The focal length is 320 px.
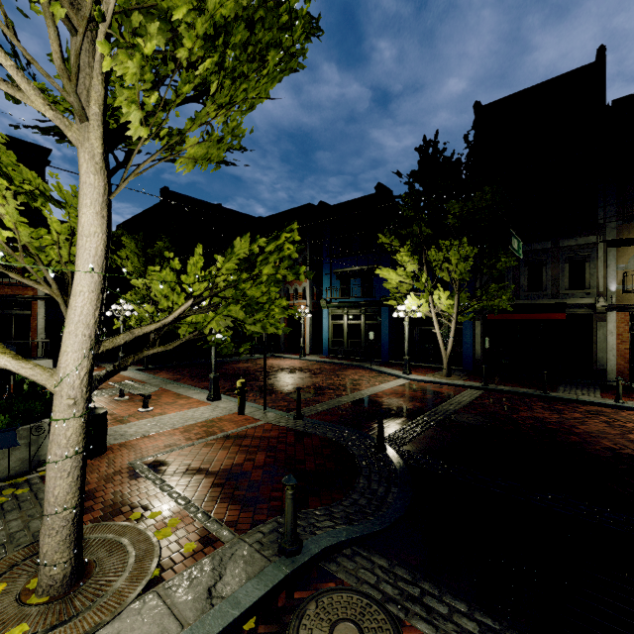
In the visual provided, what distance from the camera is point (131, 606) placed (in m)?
2.99

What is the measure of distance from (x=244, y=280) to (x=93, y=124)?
186 centimetres

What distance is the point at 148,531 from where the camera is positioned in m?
4.04

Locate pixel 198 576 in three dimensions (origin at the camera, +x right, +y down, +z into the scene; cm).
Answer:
(-125, 274, 335)

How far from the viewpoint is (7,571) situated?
11.1ft

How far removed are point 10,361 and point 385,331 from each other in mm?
19158

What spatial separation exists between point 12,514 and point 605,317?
19.5 metres

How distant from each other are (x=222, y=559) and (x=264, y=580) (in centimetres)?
61

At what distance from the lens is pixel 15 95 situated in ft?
8.41

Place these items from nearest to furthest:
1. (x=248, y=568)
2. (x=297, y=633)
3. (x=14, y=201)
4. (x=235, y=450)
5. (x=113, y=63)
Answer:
(x=113, y=63) < (x=297, y=633) < (x=14, y=201) < (x=248, y=568) < (x=235, y=450)

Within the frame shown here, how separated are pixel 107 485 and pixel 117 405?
5561 millimetres

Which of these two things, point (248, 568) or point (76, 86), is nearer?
point (76, 86)

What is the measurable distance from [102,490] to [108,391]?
7.92 metres

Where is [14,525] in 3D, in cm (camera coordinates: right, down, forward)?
(-397, 273, 416)

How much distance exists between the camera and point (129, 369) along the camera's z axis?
1702 centimetres

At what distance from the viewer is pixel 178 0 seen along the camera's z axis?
2.24 metres

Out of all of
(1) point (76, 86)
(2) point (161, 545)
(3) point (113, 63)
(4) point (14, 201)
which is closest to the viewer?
(3) point (113, 63)

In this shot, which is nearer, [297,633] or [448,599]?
[297,633]

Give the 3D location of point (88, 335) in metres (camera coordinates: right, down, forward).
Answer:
(-2.18, 0.18, 3.03)

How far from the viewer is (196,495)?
4914mm

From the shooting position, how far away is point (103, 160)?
2877 mm

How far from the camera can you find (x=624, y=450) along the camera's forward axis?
7.00 meters

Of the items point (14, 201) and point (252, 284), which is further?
point (252, 284)
